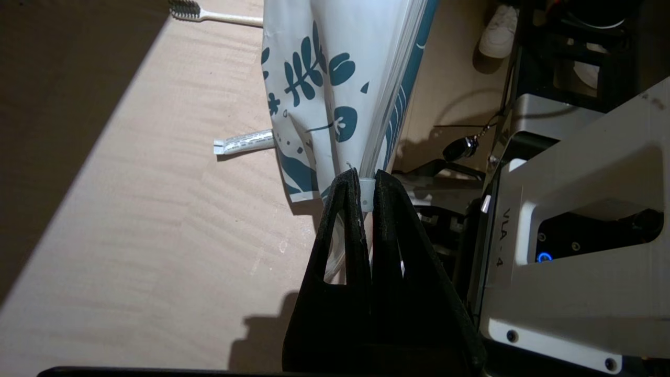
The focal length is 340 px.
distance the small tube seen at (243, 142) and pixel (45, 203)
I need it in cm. 13.0
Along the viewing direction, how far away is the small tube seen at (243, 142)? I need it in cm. 23.9
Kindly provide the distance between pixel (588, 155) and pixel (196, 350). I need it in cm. 30.1
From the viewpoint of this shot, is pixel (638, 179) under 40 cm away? Yep.
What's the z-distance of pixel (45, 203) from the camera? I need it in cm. 21.8
